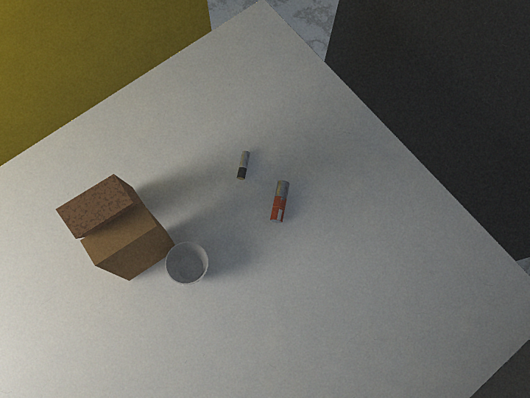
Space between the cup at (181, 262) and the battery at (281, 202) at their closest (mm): 121
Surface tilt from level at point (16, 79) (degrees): 90
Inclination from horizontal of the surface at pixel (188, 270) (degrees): 0
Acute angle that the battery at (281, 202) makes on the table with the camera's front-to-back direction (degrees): 8
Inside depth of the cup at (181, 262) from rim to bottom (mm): 45
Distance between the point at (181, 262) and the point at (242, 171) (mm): 184
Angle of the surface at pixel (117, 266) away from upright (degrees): 0
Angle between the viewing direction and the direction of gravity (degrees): 17
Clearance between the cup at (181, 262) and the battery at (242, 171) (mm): 140
